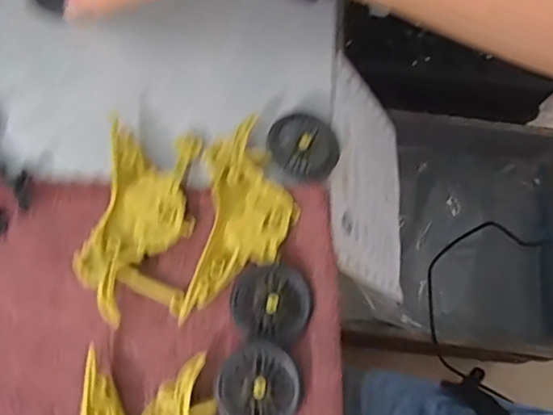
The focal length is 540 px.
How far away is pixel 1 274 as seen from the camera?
0.850ft

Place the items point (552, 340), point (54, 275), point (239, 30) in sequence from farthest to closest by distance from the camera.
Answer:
point (552, 340)
point (239, 30)
point (54, 275)

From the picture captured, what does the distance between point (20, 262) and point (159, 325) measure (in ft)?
0.247

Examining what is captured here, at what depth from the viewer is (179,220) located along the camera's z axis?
26.3cm

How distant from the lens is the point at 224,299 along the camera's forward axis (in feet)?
0.859

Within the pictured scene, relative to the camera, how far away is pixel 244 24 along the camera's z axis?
30.4 centimetres

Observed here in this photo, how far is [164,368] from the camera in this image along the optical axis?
25.0cm

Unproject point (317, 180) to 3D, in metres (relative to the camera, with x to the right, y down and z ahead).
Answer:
(0.021, -0.014, 0.278)

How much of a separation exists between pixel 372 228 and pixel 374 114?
0.281ft

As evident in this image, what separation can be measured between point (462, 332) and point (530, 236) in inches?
8.13

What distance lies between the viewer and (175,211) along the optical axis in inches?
10.42

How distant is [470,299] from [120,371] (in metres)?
0.754

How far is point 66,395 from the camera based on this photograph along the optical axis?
0.801ft

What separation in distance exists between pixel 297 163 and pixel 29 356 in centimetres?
15.8

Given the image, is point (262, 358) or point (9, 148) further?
point (9, 148)

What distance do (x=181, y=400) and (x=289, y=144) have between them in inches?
5.27

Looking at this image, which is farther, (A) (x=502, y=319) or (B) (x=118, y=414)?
(A) (x=502, y=319)

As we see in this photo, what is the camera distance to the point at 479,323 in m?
0.873

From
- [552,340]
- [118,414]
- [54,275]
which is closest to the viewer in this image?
[118,414]

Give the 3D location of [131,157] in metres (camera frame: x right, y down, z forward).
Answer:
(-0.075, -0.026, 0.274)

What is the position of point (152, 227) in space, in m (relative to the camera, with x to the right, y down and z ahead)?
(-0.061, 0.010, 0.262)

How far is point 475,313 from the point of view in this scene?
2.883 ft
